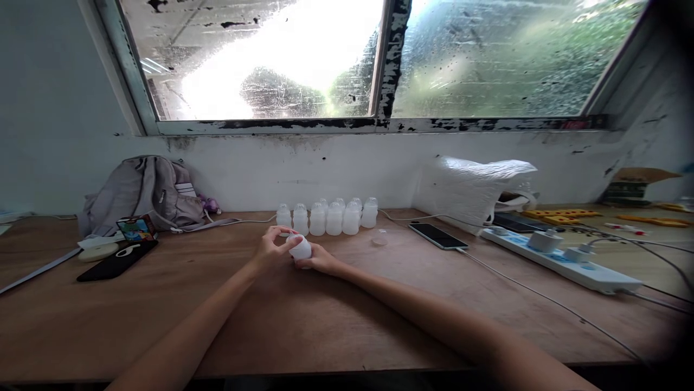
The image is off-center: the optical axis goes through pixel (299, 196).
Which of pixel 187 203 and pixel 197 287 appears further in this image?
pixel 187 203

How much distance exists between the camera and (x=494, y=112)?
71.1 centimetres

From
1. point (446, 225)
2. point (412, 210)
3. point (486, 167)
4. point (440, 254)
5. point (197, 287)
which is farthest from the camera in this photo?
point (412, 210)

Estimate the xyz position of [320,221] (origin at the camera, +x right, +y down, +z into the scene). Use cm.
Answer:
(6.4, 10.3, 53.0)

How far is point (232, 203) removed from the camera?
79.2cm

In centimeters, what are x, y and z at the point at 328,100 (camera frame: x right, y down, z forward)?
(104.3, -453.5, 619.0)

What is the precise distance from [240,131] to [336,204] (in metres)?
0.530

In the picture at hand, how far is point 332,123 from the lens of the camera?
66.8 cm

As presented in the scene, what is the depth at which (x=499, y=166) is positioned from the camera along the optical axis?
499 millimetres

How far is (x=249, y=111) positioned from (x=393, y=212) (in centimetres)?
446.0

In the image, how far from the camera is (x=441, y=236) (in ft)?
2.046

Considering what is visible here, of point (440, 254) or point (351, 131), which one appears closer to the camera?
point (440, 254)

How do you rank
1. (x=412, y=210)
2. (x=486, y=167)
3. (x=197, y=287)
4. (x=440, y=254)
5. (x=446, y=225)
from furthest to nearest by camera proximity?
(x=412, y=210), (x=446, y=225), (x=486, y=167), (x=440, y=254), (x=197, y=287)

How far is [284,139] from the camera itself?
2.137 ft

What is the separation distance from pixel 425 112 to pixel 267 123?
654mm

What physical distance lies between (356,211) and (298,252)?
26.3 cm

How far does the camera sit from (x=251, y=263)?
0.982 feet

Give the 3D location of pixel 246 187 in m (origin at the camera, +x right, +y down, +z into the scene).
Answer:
(-0.231, -0.050, 0.750)

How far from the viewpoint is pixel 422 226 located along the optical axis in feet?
2.184

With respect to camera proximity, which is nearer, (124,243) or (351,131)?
(124,243)

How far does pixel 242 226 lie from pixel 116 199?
1.570ft

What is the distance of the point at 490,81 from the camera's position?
2.171 ft

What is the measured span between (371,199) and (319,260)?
1.092ft
